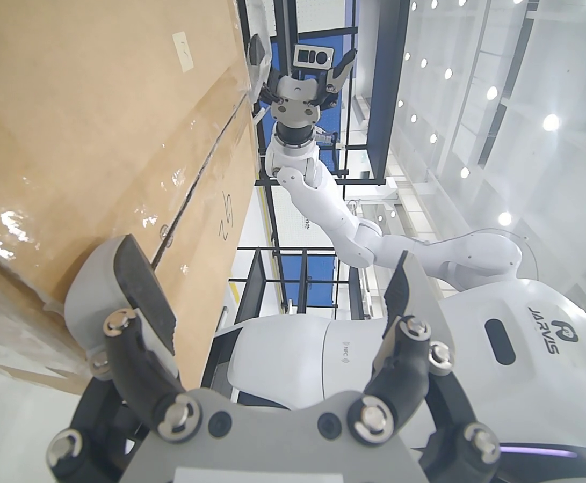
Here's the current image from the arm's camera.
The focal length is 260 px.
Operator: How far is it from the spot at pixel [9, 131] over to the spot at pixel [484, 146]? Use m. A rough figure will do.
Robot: Estimated: 5.78m.
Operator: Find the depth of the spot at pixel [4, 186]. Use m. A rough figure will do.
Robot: About 0.06m from the camera.
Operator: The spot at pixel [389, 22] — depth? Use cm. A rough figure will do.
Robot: That's 77cm.
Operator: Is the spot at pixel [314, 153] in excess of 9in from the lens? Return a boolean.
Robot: true
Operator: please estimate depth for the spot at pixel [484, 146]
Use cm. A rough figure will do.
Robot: It's roughly 447cm from the lens.
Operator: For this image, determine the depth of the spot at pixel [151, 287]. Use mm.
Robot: 91mm or so.
